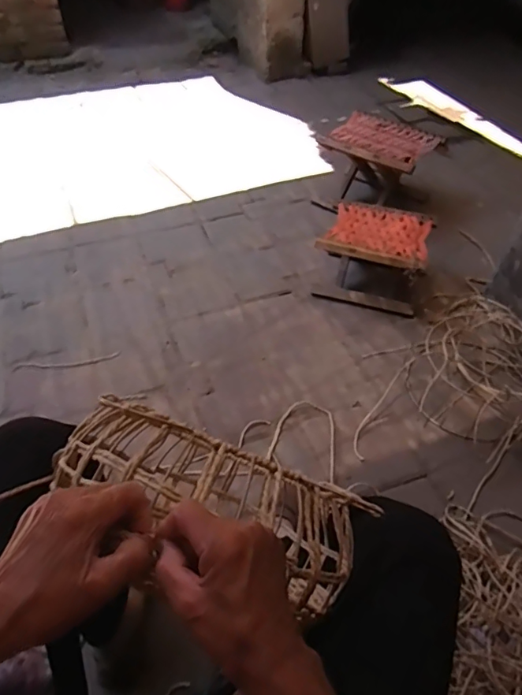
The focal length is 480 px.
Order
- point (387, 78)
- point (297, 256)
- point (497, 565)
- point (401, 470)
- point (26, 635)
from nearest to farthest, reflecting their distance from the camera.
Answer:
1. point (26, 635)
2. point (497, 565)
3. point (401, 470)
4. point (297, 256)
5. point (387, 78)

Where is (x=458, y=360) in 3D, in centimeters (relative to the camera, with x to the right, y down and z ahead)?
(50.0, 3.3, 122.6)

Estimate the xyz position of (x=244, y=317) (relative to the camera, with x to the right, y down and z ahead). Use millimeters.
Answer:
(-47, -81, 1332)

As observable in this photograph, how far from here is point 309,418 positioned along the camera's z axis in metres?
1.099

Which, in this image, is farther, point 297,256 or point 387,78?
point 387,78

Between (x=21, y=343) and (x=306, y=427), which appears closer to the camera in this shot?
(x=306, y=427)

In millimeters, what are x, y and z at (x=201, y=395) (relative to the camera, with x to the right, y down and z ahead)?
(-141, 115, 1143)

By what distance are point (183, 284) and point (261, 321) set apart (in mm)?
271

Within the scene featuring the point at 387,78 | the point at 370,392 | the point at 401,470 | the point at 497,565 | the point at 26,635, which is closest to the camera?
the point at 26,635

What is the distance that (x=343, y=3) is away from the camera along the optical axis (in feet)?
7.704

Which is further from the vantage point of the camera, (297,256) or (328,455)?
(297,256)

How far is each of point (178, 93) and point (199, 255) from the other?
129.2cm

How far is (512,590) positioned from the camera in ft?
2.781

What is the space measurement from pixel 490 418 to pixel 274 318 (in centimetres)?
59.1

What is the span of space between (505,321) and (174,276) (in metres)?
0.923

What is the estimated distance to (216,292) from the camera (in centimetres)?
139.1

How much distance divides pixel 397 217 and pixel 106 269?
2.810 feet

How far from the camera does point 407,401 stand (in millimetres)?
1156

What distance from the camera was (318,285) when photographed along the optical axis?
1409 mm

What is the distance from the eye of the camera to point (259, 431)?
1.065m

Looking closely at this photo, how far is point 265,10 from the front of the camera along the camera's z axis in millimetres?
2242

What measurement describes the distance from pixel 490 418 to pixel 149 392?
2.520 feet

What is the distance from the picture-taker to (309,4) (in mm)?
2305
